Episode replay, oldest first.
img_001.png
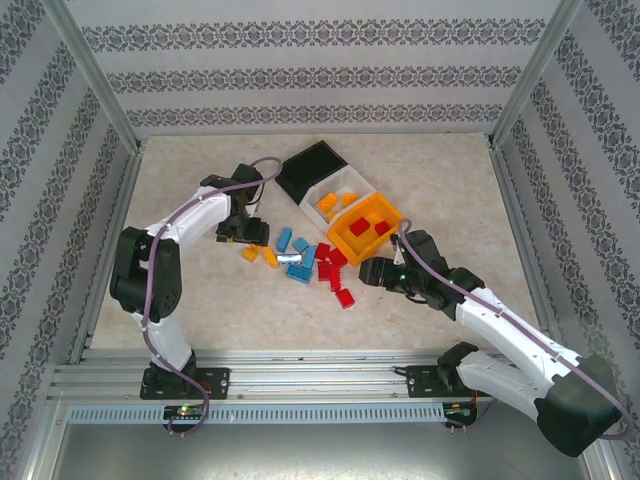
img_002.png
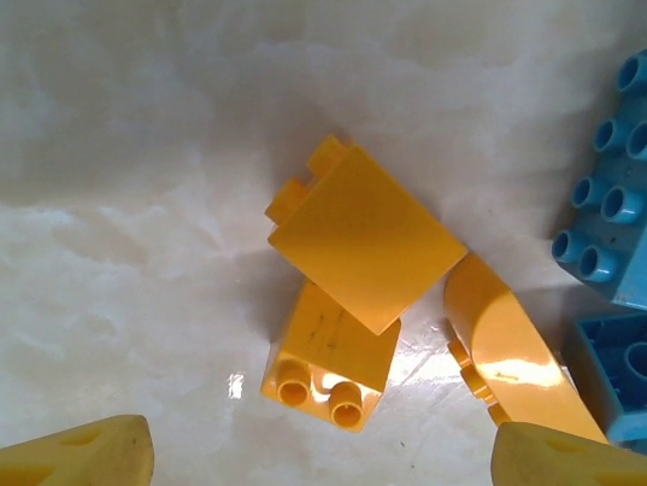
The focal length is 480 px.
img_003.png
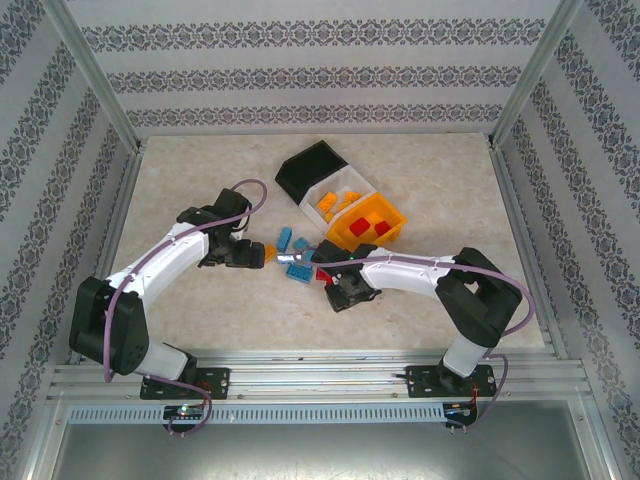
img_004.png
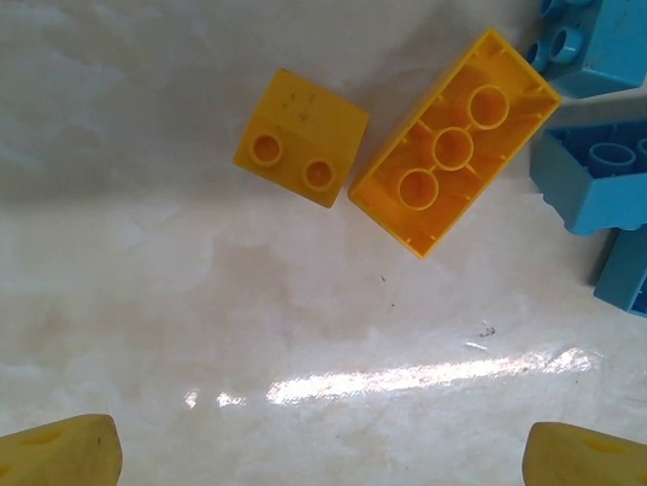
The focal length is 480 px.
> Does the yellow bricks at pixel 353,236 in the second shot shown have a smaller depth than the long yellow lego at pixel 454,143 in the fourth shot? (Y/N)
Y
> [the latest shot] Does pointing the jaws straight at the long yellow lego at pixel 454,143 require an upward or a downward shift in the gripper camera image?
up
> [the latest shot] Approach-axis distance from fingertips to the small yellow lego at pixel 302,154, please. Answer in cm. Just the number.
6.5
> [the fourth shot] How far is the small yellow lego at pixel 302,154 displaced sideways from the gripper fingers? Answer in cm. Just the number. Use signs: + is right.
-0.6
